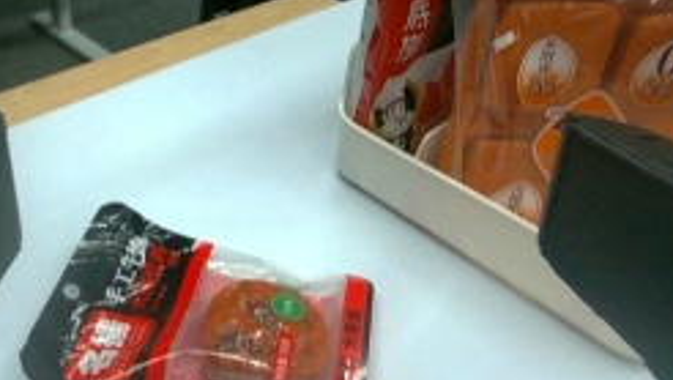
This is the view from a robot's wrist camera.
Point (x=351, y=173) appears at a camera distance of 0.39 meters.
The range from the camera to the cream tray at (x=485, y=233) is 0.34 meters.
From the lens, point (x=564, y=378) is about 0.32 meters away.
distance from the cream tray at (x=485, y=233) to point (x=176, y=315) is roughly 0.17 meters
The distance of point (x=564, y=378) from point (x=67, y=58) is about 1.74 meters.
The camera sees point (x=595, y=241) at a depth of 0.09 meters.
